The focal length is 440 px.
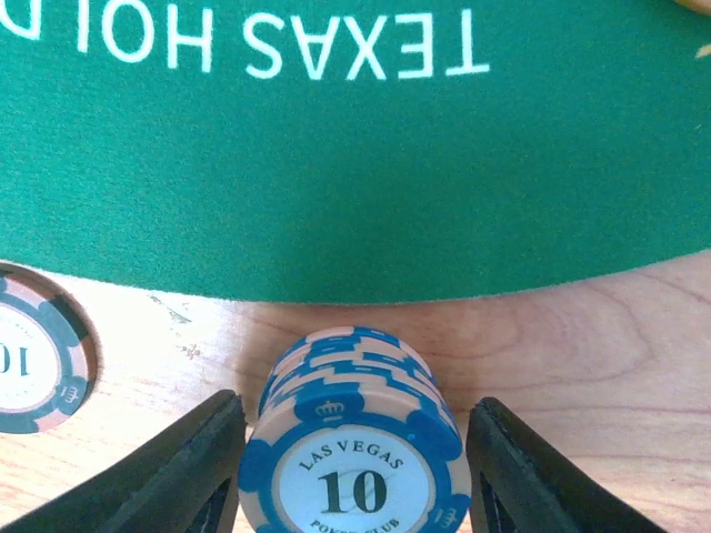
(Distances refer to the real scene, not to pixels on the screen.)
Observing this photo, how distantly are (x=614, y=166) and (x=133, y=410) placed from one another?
0.12 metres

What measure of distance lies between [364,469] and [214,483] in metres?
0.03

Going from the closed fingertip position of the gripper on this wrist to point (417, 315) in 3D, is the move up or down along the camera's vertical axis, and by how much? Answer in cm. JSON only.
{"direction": "up", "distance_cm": 2.3}

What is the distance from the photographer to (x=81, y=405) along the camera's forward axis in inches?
3.99

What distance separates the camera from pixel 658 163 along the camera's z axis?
0.08 m

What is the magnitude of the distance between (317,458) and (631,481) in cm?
8.3

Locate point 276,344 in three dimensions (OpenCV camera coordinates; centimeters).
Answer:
(-1.8, 1.7, 9.6)

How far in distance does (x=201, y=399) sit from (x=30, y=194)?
0.182 feet

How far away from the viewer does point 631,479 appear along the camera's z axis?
4.11 inches

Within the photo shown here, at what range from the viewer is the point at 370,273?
88 mm

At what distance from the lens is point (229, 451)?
8.6cm

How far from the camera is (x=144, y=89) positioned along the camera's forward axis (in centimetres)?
7.9

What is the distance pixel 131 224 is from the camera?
0.09m

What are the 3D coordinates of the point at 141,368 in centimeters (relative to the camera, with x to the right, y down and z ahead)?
(-4.9, 2.3, 9.8)

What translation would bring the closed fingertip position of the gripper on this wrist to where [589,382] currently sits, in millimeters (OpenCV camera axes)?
(51, -8, 2)

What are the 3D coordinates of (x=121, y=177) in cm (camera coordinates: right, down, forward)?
(-4.5, -1.7, 8.3)

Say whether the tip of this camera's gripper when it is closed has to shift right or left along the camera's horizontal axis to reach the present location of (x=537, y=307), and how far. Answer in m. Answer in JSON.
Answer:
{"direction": "right", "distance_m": 0.037}

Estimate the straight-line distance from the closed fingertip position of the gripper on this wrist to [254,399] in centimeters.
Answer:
2.5

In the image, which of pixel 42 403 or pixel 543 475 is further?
pixel 42 403

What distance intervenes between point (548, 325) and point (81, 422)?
0.11 m

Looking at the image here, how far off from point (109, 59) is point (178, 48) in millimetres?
13

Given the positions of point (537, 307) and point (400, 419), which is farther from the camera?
point (537, 307)

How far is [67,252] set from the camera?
8.8cm

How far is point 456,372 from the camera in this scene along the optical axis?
0.10 metres

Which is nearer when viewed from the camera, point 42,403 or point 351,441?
point 351,441
